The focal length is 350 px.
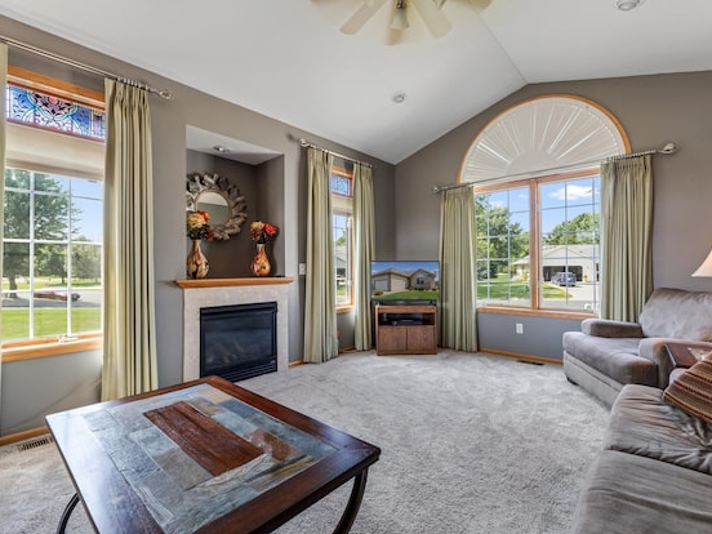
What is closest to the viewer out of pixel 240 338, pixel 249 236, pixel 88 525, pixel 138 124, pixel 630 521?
pixel 630 521

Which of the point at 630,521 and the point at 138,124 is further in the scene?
the point at 138,124

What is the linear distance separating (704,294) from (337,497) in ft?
11.1

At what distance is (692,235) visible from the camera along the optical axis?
128 inches

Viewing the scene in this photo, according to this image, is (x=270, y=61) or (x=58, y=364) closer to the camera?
(x=58, y=364)

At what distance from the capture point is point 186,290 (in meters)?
3.11

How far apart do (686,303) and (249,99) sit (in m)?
4.32

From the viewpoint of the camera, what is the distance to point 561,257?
13.4ft

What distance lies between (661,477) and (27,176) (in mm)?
3758

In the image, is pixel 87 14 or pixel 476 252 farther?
pixel 476 252

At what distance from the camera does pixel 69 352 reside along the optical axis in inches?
99.2

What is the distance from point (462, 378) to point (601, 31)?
326 cm

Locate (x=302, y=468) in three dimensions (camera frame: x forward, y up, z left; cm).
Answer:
(114, -65, 17)

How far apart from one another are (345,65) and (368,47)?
0.27m

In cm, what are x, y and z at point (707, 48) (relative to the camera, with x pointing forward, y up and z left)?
(289, 182, -293)

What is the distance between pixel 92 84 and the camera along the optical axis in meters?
2.63

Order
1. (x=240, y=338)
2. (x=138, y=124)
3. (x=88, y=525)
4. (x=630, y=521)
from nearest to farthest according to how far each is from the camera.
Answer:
(x=630, y=521)
(x=88, y=525)
(x=138, y=124)
(x=240, y=338)

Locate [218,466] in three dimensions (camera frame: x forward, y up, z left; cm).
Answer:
(114, -64, 44)

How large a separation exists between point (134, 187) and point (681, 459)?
135 inches

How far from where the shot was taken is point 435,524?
1.50 metres

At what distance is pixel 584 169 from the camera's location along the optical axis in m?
3.91

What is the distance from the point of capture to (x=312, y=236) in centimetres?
409

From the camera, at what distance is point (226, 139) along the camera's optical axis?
3472 millimetres
